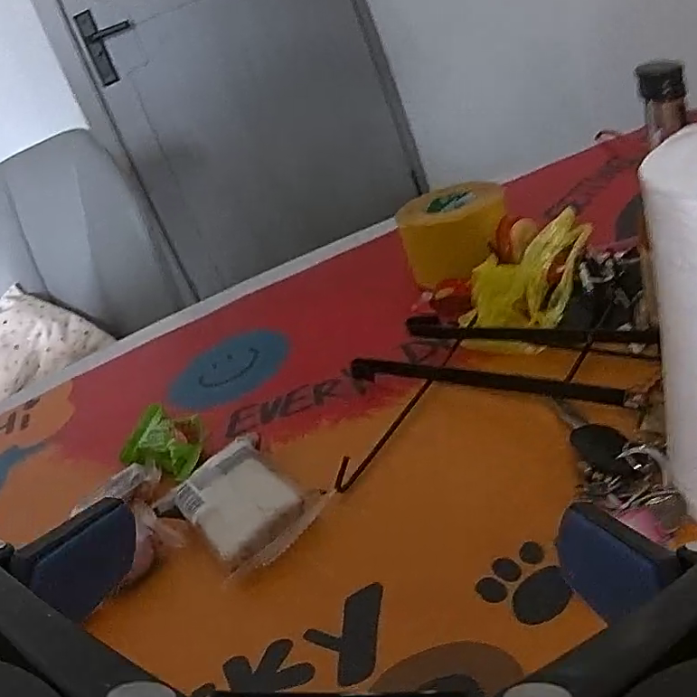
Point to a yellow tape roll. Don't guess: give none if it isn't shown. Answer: (448, 222)
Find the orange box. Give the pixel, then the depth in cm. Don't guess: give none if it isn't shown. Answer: none
